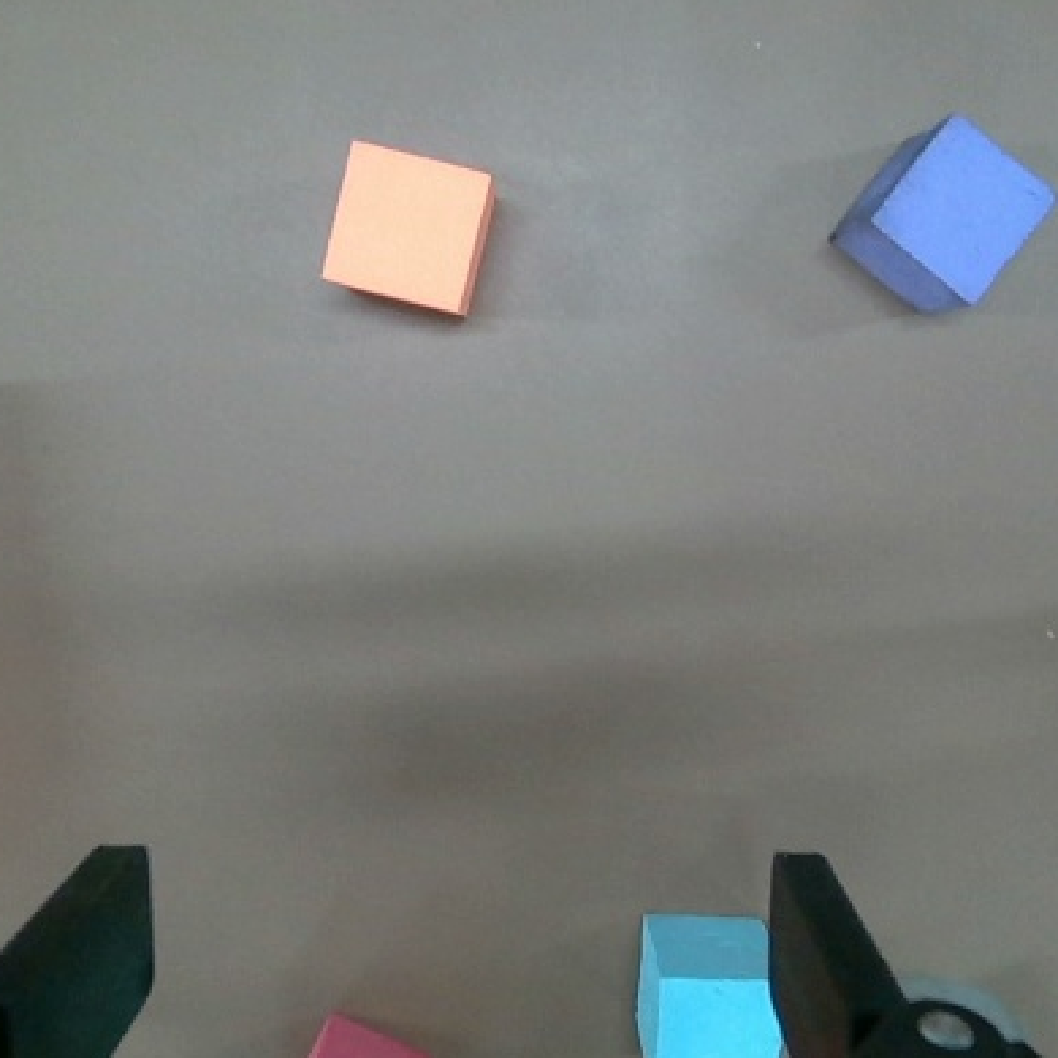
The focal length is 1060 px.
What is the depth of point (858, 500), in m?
0.515
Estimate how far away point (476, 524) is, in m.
0.513
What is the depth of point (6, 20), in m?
0.482
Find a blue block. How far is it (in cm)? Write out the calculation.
Position in the image: (953, 207)
Edges: (889, 285), (1000, 147)
Size in pixels = √((1000 − 889)² + (285 − 147)²) = 177 px
Actual size ≈ 7.3 cm
Distance from the camera = focal length × actual size ÷ size in pixels = 1060 × 7.3 ÷ 177 = 43.7 cm
